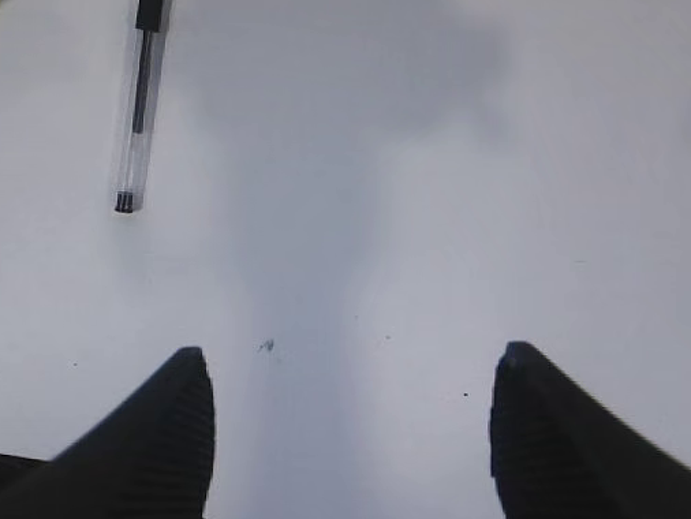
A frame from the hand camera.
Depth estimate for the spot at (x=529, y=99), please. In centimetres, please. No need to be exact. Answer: I'd say 29 centimetres.
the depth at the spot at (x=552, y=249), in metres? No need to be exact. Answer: Roughly 0.30 metres from the viewpoint.
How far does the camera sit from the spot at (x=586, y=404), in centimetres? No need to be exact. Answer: Roughly 9 centimetres.
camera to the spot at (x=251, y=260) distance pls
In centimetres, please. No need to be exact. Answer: About 31 centimetres from the camera.
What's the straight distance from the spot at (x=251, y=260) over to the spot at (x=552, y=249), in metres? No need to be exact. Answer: 0.14 metres or so.
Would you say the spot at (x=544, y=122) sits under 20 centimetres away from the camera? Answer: No.
